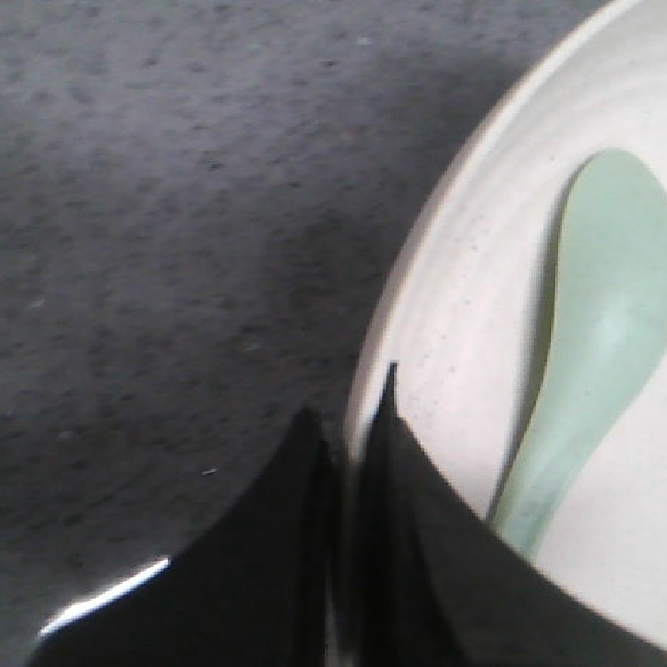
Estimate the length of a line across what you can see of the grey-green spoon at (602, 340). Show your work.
Real span ≈ 8.1 cm
Edge pixels: (569, 488), (643, 164)
Apparent span = √((643 - 569)² + (488 - 164)²) = 332 px
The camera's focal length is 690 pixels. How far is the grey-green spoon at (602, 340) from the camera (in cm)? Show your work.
Distance from the camera = focal length · real span / apparent span = 690 · 8.1 / 332 = 16.8 cm
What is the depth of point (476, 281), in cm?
15.0
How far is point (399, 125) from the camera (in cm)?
24.2
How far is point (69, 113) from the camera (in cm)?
19.6
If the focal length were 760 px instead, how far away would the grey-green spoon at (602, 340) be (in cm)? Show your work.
Distance from the camera = focal length · real span / apparent span = 760 · 8.1 / 332 = 18.5 cm
